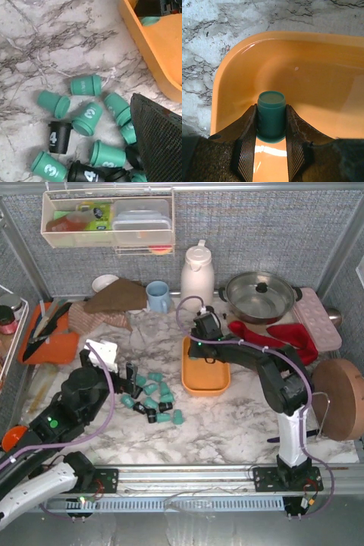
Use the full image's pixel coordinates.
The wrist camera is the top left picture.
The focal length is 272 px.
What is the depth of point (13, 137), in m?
0.40
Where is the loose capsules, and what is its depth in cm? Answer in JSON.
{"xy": [87, 117], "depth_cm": 37.3}
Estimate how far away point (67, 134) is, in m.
0.37
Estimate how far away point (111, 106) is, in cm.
38.6
